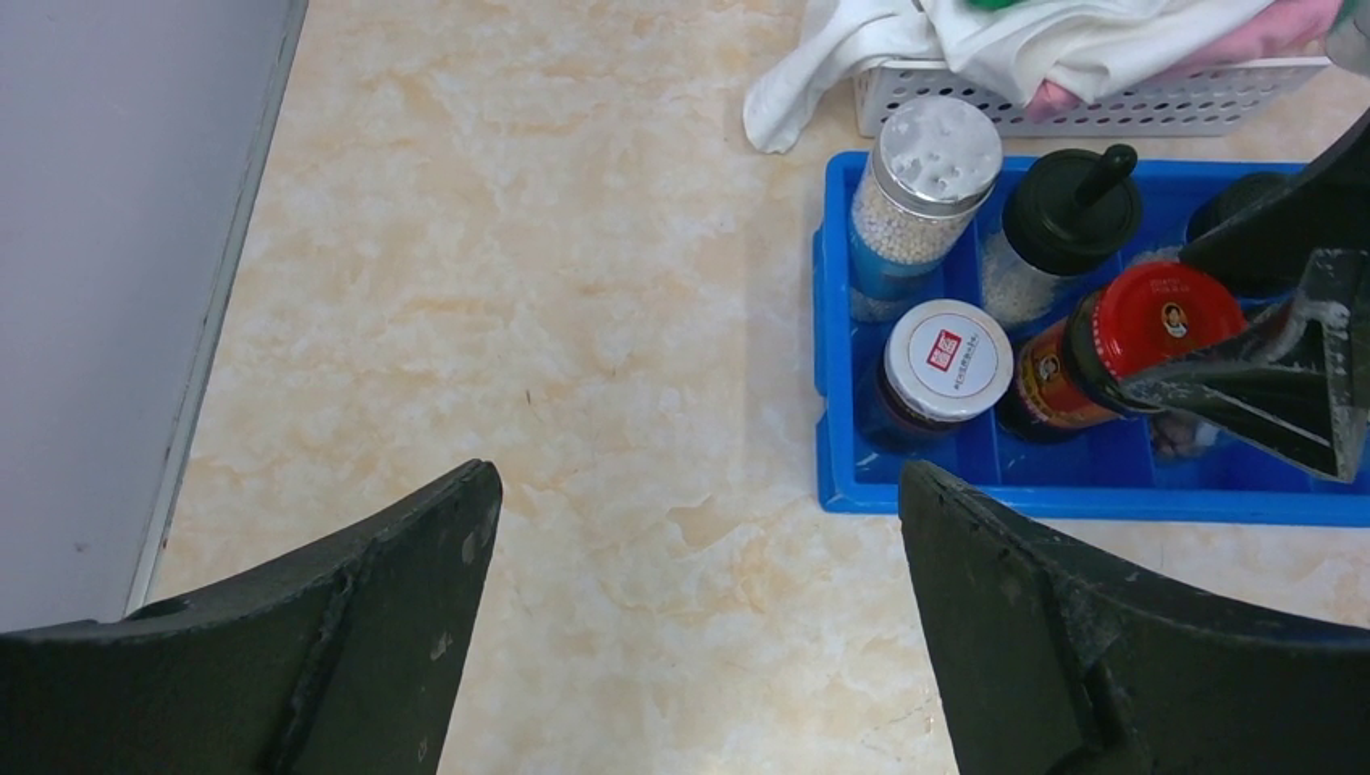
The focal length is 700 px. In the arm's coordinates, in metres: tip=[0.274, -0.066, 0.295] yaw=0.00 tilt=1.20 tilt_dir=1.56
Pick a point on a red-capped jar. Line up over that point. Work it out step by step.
Red-capped jar: at (1162, 314)
Going straight down, the gripper lands at: (693, 574)
Error right in the picture ≈ 0.205 m
Error up in the picture ≈ 0.098 m
Picture right, in the arm's axes = (cos(yaw), sin(yaw)) = (cos(0.00), sin(0.00)) = (1.000, 0.000)
Picture up, in the arm's axes = (-sin(yaw), cos(yaw)) = (0.000, 1.000)
Move = error right × picture right + error up × picture up = 0.205 × (1.000, 0.000) + 0.098 × (0.000, 1.000) = (0.205, 0.098) m
Target = tip + move = (0.274, -0.066) + (0.205, 0.098) = (0.479, 0.032) m
Distance to move = √(0.205² + 0.098²) = 0.227 m
Lined up to begin with (within 0.02 m)? 0.227 ≥ 0.02, so no
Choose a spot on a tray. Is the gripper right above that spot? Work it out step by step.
Tray: at (1096, 467)
Going straight down, the gripper lands at: (693, 574)
Error right in the picture ≈ 0.238 m
Error up in the picture ≈ 0.058 m
Picture right, in the arm's axes = (cos(yaw), sin(yaw)) = (cos(0.00), sin(0.00)) = (1.000, 0.000)
Picture up, in the arm's axes = (-sin(yaw), cos(yaw)) = (0.000, 1.000)
Move = error right × picture right + error up × picture up = 0.238 × (1.000, 0.000) + 0.058 × (0.000, 1.000) = (0.238, 0.058) m
Target = tip + move = (0.274, -0.066) + (0.238, 0.058) = (0.512, -0.008) m
Distance to move = √(0.238² + 0.058²) = 0.245 m
Lined up (within 0.02 m)? 0.245 ≥ 0.02, so no
